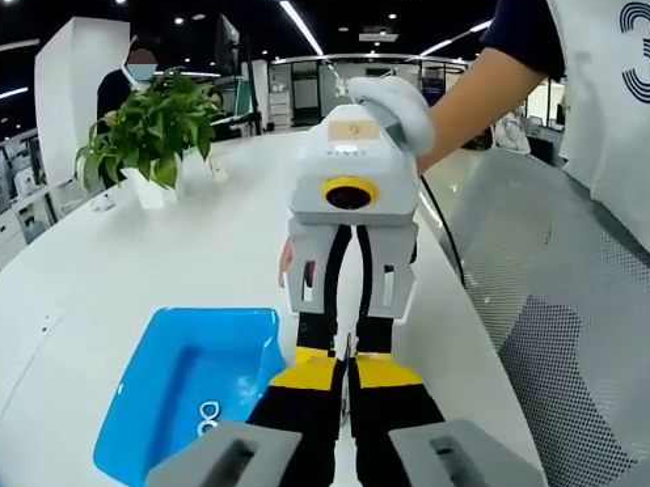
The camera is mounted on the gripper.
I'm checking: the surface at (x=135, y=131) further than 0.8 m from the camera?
No
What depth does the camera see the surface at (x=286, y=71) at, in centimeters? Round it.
525 cm
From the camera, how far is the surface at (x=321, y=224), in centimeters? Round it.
18 cm
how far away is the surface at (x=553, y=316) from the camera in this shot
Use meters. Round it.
0.21 m
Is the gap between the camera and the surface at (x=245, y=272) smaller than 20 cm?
No
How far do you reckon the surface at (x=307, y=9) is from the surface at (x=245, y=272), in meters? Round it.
4.82 m
